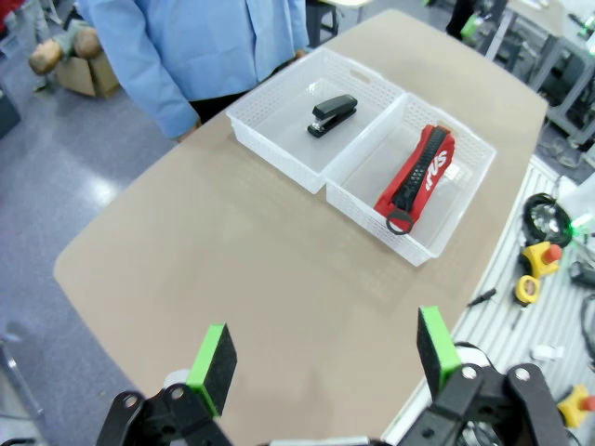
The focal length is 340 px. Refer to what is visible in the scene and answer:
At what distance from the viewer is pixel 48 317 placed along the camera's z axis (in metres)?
1.30

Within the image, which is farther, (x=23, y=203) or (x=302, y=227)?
(x=23, y=203)

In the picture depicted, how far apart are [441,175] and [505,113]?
1.237 ft

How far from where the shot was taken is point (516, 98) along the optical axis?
2.541 ft

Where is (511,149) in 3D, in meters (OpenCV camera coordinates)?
(0.504, -0.189, 0.677)

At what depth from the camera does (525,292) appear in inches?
24.46

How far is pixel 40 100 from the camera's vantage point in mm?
2003

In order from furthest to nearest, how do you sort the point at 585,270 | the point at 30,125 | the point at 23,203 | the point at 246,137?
the point at 30,125 > the point at 23,203 > the point at 585,270 > the point at 246,137

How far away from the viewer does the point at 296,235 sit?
0.55m

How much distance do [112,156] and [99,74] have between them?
2.021 feet

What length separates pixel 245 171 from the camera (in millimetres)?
602

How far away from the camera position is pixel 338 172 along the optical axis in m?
0.55

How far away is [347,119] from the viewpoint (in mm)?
670

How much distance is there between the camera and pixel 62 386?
1163 mm

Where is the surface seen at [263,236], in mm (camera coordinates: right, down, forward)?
(-58, 13, 547)

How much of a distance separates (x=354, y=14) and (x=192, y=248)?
8.643ft

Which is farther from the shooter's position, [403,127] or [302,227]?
[403,127]

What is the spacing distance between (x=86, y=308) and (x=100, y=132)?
179.0cm

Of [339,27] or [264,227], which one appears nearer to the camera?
[264,227]

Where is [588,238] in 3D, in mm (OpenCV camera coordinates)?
(779, 26, 667)

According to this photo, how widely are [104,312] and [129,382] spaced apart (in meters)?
0.99

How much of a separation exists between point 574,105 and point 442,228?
256.7 cm

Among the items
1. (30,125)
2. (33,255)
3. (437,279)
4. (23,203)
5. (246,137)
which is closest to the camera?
(437,279)
